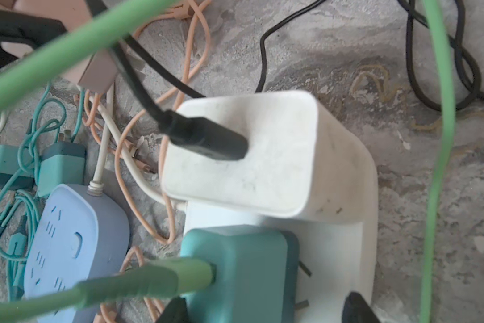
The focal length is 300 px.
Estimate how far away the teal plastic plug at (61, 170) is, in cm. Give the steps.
True size ≈ 4.1 cm
Opposite edges: (40, 167), (83, 174)
Size in the image = √((83 − 40)² + (174 − 167)²) = 44 px
Depth = focal length × true size ÷ size in the image = 300 × 4.1 ÷ 44 = 28.0 cm
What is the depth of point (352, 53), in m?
0.167
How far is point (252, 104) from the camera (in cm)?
9.5
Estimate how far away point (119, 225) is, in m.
0.236
